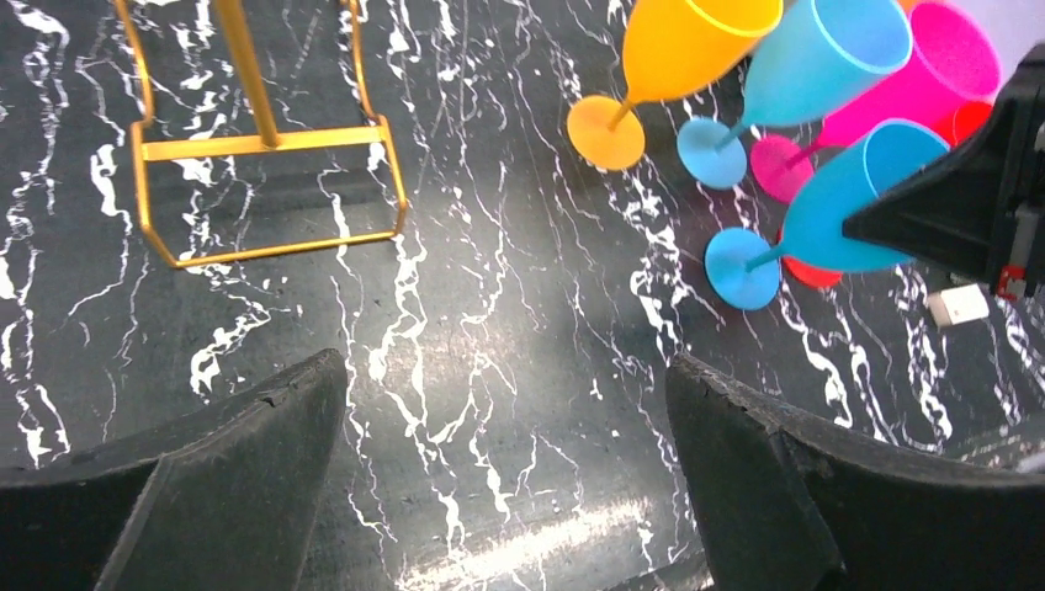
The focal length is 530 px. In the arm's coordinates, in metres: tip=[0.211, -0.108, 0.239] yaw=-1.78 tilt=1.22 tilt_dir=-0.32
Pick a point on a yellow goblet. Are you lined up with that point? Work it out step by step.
Yellow goblet: pixel (690, 37)
Spot straight below the gripper: (413, 431)
Offset right in the image ≈ 0.137 m
Offset up in the image ≈ 0.223 m
Image right, in the arm's axes = (cos(yaw), sin(yaw)) = (cos(-1.78), sin(-1.78)) = (-0.208, -0.978)
Image up, in the arm's axes = (-sin(yaw), cos(yaw)) = (0.978, -0.208)
Move = offset right × image right + offset up × image up = 0.137 × (-0.208, -0.978) + 0.223 × (0.978, -0.208) = (0.190, -0.180) m
Goal = tip + move = (0.211, -0.108) + (0.190, -0.180) = (0.401, -0.288) m
Distance to move = √(0.190² + (-0.180)²) = 0.262 m
Lined up (within 0.02 m)? 0.262 ≥ 0.02, so no
